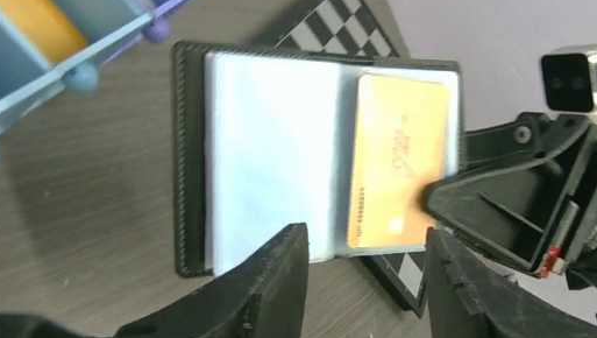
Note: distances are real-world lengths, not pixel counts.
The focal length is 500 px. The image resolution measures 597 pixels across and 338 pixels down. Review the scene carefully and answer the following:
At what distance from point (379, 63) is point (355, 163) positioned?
0.053 metres

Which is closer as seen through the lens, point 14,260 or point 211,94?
point 211,94

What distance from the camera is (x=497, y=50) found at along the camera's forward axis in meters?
0.709

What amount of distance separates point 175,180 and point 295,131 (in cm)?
5.6

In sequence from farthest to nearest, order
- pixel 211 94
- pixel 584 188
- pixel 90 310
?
pixel 90 310 → pixel 584 188 → pixel 211 94

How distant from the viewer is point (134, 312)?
32.7 centimetres

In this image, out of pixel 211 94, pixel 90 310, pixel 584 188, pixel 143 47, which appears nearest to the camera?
pixel 211 94

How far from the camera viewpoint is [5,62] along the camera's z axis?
268mm

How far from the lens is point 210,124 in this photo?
218 mm

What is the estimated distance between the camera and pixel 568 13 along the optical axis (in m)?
0.642

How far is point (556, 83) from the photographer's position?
32.6 centimetres

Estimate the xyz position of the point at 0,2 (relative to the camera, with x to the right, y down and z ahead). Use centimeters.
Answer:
(-16.2, -9.1, 30.3)

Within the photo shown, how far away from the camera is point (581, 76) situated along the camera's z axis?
307 mm

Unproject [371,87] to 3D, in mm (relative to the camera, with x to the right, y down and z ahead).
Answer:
(36, -39, 241)

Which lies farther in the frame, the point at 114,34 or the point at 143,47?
the point at 143,47

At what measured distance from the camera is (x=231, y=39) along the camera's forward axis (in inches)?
18.91

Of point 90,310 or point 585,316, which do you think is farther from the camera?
point 585,316

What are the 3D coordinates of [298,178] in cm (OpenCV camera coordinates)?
(0.1, 0.5, 23.6)

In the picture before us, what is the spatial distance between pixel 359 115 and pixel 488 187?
3.58 inches

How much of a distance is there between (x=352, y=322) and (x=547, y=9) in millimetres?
508

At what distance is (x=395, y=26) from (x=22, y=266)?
24.86 inches

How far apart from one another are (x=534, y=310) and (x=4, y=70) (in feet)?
0.900

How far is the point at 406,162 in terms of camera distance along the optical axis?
0.255m
